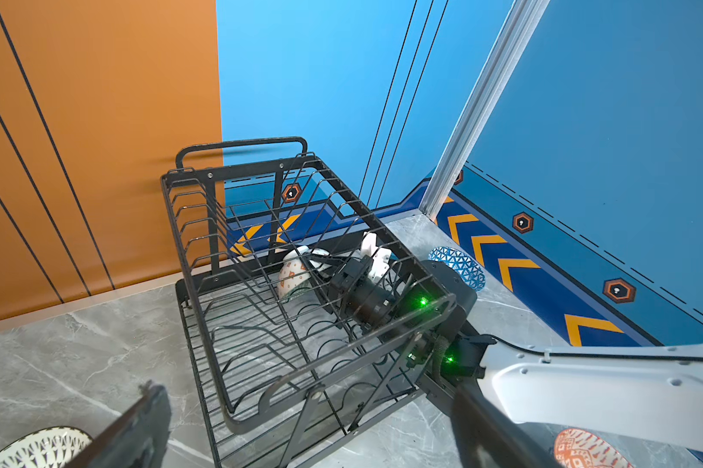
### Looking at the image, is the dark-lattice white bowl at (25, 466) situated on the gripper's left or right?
Left

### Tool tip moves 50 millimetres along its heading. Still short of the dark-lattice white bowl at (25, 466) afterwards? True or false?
True

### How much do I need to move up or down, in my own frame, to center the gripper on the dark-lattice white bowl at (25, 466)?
Down 245 millimetres

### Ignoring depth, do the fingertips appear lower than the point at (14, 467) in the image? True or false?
False

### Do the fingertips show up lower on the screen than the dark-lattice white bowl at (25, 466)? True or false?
False

